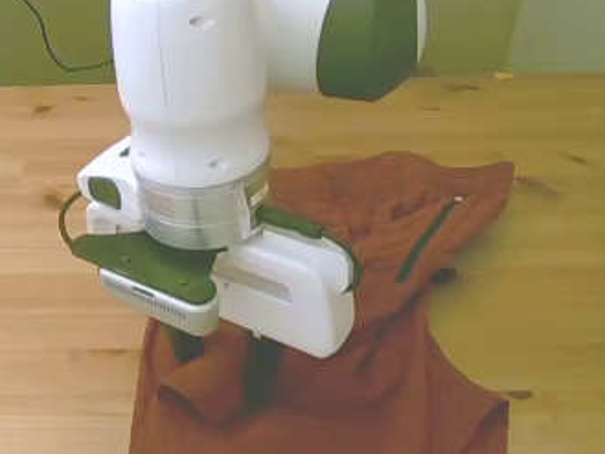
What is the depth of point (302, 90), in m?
0.478
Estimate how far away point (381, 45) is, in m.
0.431
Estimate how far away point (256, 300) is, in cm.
46.5
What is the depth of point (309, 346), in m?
0.454
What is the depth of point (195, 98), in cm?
38.9
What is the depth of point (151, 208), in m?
0.441
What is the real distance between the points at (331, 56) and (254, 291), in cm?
15.5
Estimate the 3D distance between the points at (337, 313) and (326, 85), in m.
0.141
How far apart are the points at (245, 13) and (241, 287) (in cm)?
18.2
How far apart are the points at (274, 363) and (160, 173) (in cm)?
19.1
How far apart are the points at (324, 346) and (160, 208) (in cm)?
13.2
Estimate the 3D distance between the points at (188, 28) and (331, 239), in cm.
15.1
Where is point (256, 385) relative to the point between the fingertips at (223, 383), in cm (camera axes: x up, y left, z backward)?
1.4, -2.2, 4.5
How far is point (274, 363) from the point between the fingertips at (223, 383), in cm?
6.2
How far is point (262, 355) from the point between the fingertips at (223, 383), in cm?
8.2
